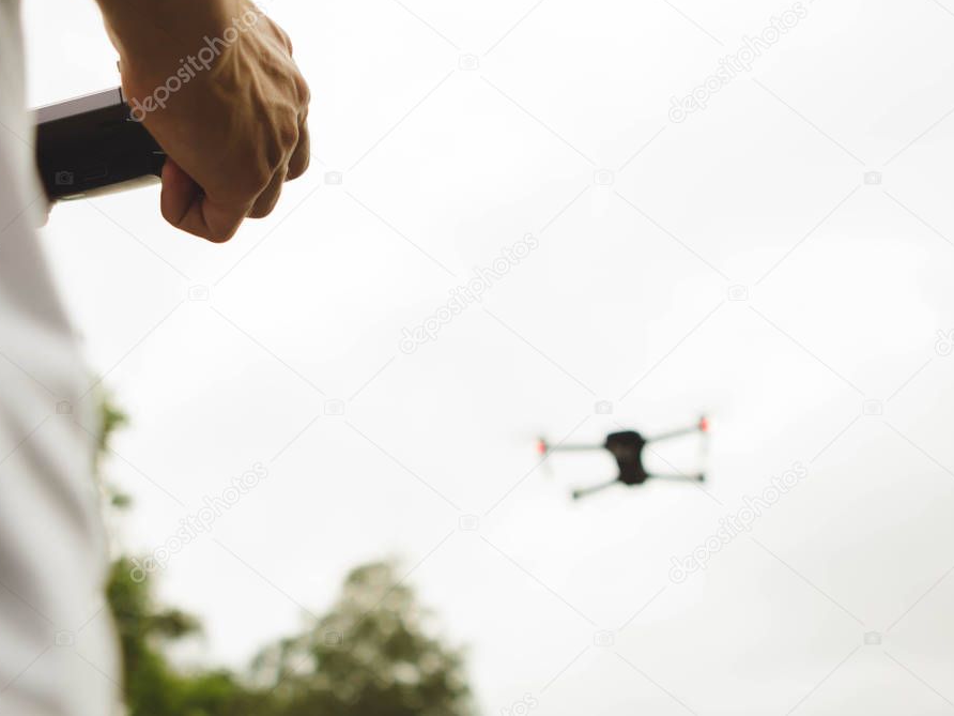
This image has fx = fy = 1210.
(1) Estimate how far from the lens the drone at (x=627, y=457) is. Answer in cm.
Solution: 206.8 centimeters
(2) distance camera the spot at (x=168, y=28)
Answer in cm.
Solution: 25.1 centimeters
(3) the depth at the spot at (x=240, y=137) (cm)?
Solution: 28.1 centimeters
